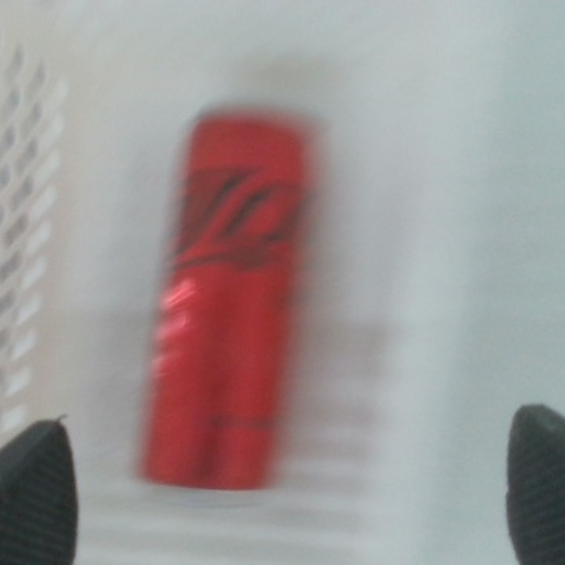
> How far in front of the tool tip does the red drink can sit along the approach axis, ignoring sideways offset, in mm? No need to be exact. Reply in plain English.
The red drink can: 135 mm.
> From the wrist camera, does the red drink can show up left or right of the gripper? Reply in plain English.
I'd say left.
